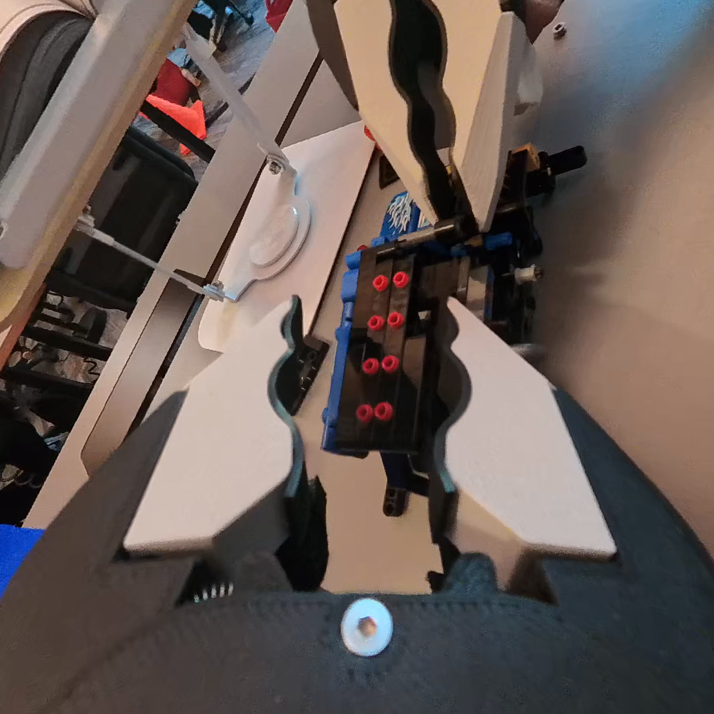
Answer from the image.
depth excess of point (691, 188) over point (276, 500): 102 mm
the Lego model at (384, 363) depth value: 139 mm
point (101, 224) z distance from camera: 1225 mm
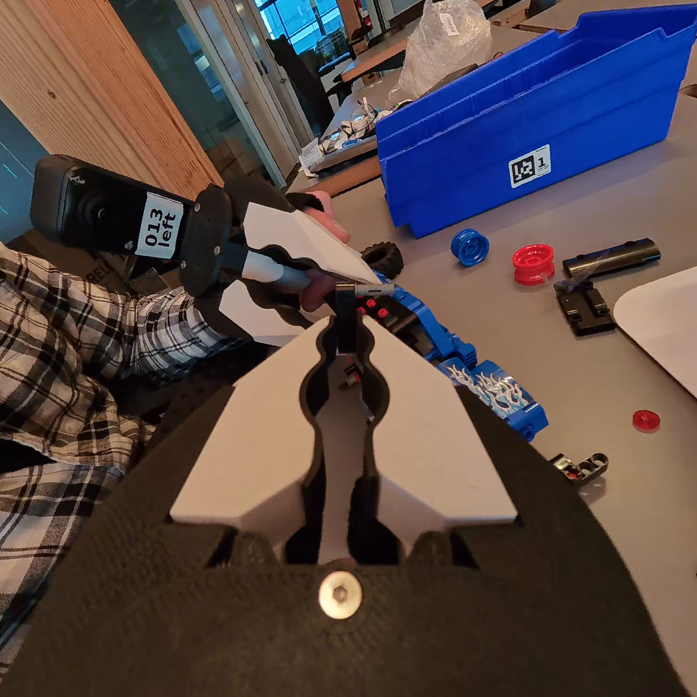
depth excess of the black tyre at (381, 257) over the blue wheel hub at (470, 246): 67 mm
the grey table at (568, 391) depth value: 221 mm
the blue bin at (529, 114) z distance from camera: 344 mm
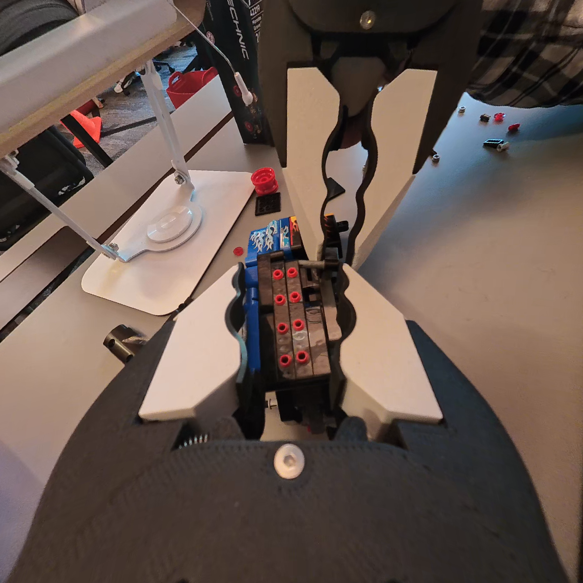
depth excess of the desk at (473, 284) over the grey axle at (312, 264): 60 mm
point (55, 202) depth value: 1030 mm
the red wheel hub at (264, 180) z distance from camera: 309 mm
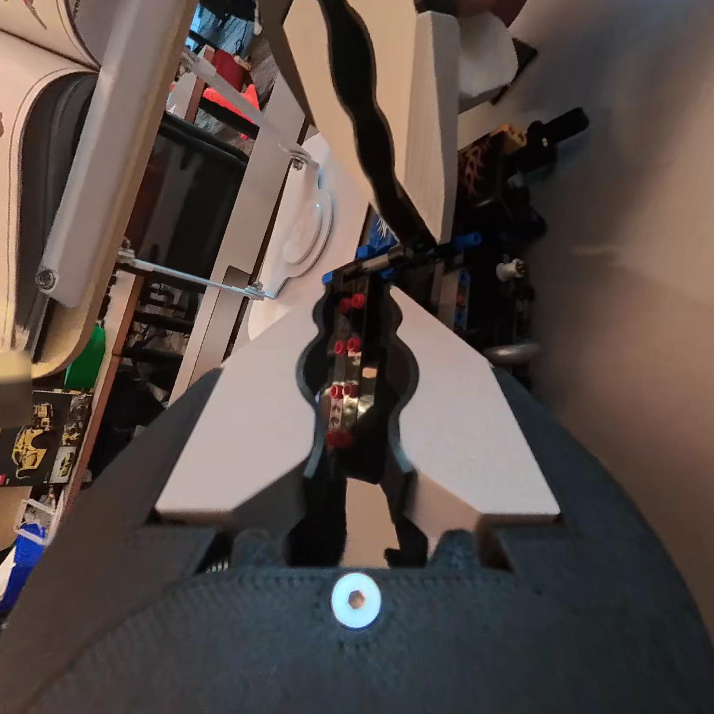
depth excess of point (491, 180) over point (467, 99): 21 mm
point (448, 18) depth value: 101 mm
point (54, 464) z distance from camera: 1645 mm
